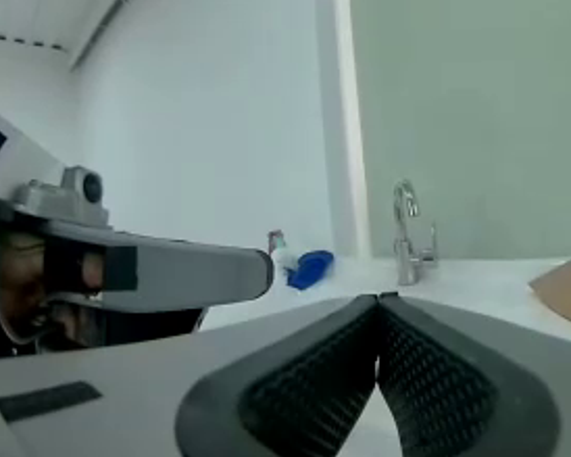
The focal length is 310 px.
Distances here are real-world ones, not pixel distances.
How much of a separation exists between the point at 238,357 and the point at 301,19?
1.100m

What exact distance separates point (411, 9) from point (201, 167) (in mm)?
1103

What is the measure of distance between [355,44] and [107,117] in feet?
7.712

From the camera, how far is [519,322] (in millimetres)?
464

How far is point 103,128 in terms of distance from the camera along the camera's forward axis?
8.502 feet

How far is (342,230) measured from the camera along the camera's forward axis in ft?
3.232

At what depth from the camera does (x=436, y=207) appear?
870 millimetres

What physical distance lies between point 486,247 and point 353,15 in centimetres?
92.7

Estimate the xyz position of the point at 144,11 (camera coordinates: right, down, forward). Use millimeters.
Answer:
(-1101, -1426, 1889)

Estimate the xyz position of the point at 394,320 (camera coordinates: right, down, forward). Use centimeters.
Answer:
(3.5, 3.2, 10.2)

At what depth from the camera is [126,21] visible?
7.131ft

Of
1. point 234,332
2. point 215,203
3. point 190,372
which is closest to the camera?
point 190,372

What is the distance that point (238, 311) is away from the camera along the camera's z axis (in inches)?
31.47

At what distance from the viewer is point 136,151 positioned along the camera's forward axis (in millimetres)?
2012

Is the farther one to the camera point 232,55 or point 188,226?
point 188,226

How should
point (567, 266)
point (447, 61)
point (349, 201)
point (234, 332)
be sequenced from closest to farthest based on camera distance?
point (234, 332), point (567, 266), point (447, 61), point (349, 201)

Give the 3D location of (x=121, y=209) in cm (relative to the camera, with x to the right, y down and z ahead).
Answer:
(-120.5, -9.3, 233.9)

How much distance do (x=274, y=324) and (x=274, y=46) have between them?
1132 millimetres

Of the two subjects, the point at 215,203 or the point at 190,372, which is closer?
the point at 190,372

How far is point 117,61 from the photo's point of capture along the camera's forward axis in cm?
229.8

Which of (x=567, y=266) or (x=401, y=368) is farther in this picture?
(x=567, y=266)

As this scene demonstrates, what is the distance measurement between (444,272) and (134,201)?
6.563 ft

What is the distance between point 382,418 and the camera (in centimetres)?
32.6
